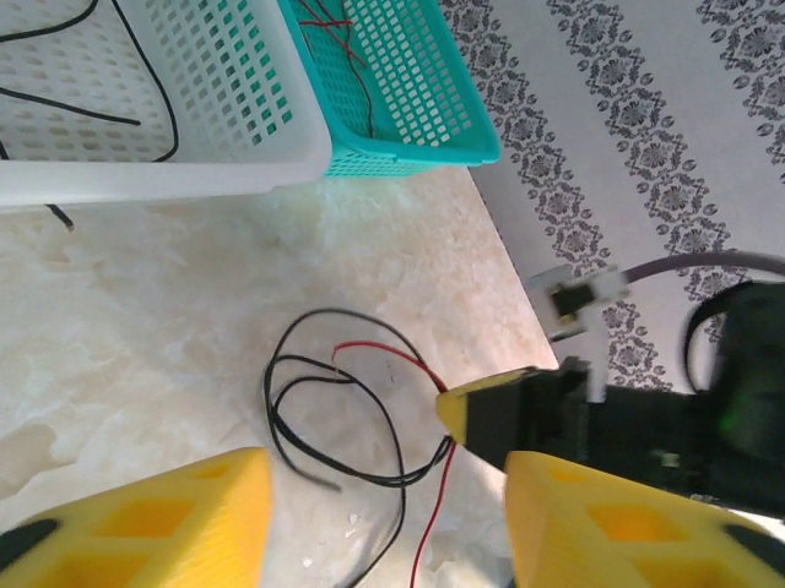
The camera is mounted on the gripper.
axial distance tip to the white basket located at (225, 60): 292 millimeters.
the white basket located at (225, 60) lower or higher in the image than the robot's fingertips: Higher.
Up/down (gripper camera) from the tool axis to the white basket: Up.
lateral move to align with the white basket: 111 millimeters to the left.
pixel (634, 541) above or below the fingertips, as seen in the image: Below.
